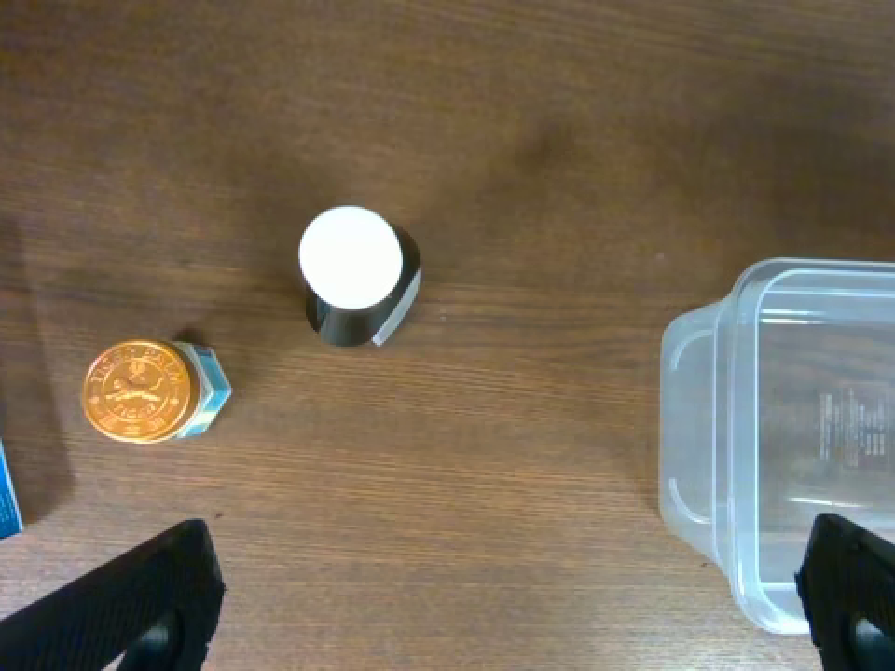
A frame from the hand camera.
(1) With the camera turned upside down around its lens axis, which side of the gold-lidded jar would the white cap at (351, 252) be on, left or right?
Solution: Left.
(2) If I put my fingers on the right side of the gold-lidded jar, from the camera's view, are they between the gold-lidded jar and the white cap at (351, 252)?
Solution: Yes.
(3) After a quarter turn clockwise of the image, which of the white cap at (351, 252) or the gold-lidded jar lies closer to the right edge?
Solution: The white cap.
